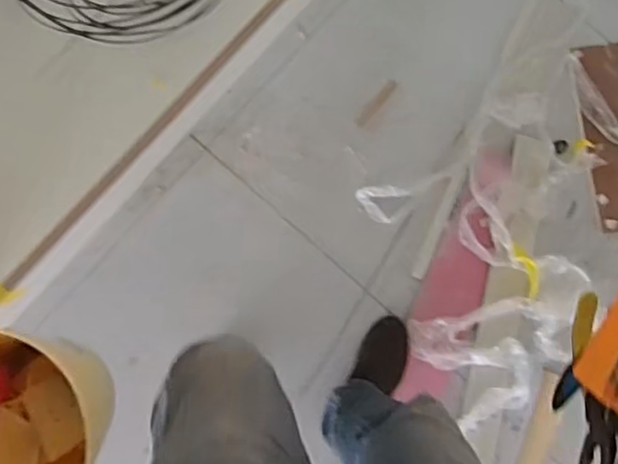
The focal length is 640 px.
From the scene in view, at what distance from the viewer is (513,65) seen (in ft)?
4.240

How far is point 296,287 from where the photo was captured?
1.389 meters

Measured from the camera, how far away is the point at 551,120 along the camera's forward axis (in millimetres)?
1294

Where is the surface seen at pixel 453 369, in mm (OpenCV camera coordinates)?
(294, 261, 1328)

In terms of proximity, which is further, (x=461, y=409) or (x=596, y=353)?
(x=461, y=409)

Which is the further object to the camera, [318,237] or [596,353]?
[318,237]

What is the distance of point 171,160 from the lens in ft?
4.515

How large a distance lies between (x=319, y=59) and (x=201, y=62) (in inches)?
10.51

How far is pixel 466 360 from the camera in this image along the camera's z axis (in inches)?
52.39

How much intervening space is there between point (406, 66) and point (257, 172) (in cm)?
39.2

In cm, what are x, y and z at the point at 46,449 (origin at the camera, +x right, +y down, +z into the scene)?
(-29.8, 23.9, 84.7)

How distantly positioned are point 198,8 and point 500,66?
0.635 m

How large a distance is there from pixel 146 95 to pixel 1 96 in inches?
11.08

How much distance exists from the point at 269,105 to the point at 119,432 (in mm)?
698

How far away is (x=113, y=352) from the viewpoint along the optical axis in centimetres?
138.7

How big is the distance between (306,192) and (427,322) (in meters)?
0.362

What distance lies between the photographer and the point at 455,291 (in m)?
1.338

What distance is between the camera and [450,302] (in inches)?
52.59

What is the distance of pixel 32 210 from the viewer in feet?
3.598

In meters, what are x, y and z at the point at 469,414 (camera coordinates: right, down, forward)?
(0.326, 0.349, 1.339)
